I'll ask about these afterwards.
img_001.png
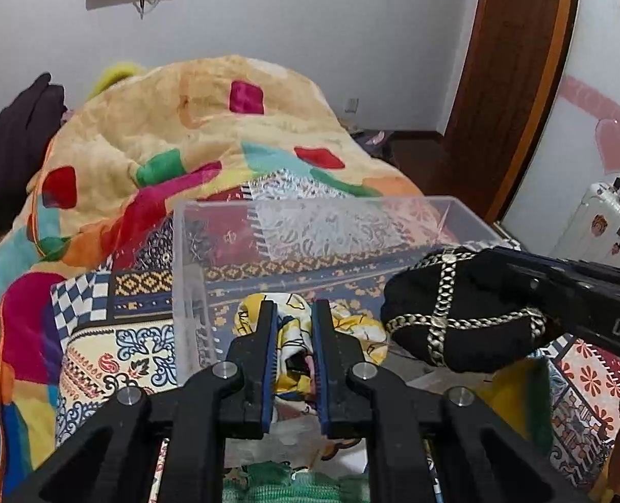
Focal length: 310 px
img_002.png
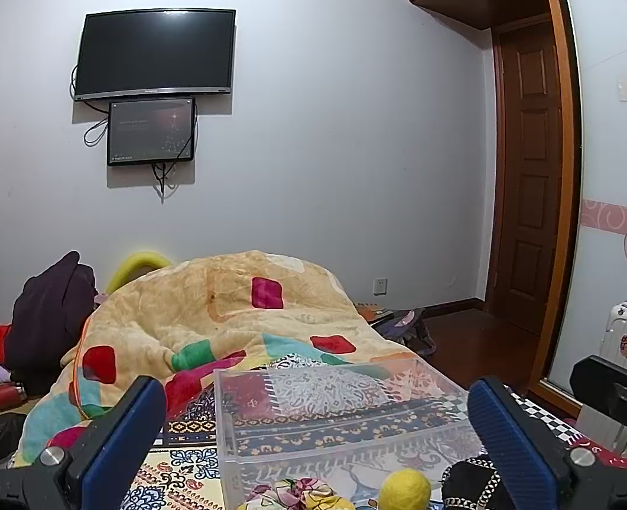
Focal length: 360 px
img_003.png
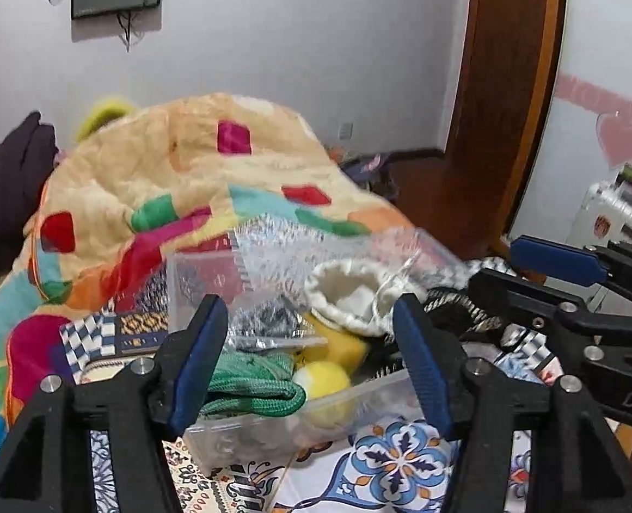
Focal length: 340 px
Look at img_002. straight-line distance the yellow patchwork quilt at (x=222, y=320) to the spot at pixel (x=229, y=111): 113.8 cm
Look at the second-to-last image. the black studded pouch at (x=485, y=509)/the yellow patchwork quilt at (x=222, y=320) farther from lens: the yellow patchwork quilt
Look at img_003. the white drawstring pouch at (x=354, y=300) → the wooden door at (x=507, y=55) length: 207.2 cm
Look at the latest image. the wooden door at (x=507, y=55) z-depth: 150.1 cm
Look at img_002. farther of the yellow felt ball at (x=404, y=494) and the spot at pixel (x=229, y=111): the spot at pixel (x=229, y=111)
